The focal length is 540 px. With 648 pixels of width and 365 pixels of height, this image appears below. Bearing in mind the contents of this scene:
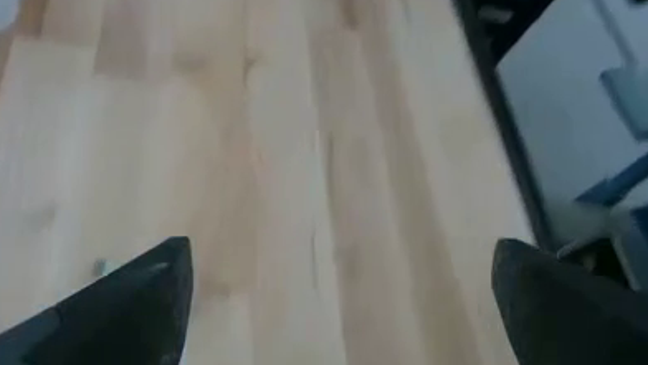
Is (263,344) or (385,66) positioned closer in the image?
(263,344)

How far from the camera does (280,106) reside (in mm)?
378

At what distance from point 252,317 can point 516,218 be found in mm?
217

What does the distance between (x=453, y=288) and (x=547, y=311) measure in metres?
0.27

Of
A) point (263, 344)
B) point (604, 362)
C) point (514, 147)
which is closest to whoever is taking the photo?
point (604, 362)

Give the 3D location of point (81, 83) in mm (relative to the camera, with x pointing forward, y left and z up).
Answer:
(327, 152, 62)

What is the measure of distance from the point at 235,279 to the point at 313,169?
0.325 ft

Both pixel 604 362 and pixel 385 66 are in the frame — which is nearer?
pixel 604 362

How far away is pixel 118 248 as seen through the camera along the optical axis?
0.910 feet

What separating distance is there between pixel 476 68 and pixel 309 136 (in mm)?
206

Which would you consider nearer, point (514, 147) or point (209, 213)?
point (209, 213)

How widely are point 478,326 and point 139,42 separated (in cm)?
29.3

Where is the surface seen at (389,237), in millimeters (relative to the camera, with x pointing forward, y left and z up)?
(353, -42, -35)

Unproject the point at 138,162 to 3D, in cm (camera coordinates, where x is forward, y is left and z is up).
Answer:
(31.3, 11.1, 1.2)

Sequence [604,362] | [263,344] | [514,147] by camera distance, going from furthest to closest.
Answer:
[514,147], [263,344], [604,362]

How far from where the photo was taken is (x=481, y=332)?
1.111 feet

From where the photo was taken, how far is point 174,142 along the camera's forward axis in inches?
12.94

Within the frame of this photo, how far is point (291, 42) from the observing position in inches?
16.63

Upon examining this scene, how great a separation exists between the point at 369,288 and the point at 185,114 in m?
0.16

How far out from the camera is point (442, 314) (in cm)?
33.5

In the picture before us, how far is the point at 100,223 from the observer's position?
0.926 ft

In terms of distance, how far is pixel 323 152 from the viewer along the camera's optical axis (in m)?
0.37

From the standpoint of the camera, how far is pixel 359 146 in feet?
1.26
